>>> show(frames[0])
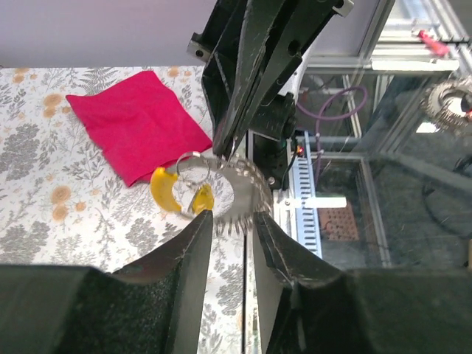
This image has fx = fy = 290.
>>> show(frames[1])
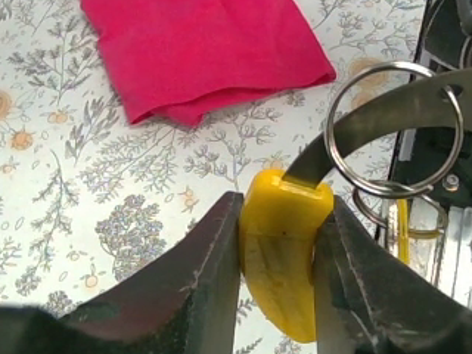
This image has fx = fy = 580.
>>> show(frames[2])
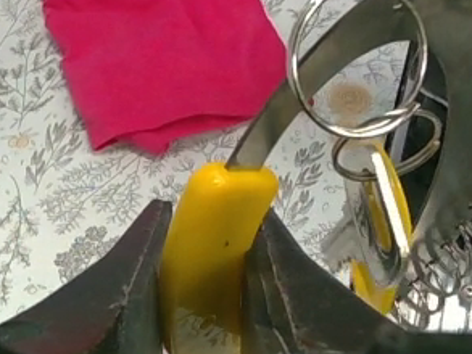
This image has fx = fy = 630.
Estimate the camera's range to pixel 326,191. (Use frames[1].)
11.6 cm
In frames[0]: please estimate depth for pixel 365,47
72.3 cm
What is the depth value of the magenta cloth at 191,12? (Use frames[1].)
55.3 cm
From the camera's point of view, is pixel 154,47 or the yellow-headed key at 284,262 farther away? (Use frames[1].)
pixel 154,47
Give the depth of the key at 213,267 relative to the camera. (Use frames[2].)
11.5 cm
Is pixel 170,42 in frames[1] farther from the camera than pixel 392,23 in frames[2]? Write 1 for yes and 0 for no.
1
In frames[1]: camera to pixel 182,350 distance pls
7.1 cm
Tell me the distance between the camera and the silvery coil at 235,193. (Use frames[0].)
18.2 cm
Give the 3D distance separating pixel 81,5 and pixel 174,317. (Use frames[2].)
53.2 cm
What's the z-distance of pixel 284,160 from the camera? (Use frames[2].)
52.3 cm
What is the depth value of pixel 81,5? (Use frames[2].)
59.7 cm
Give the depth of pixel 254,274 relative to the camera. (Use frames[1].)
13.2 cm
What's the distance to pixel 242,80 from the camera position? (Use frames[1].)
50.7 cm
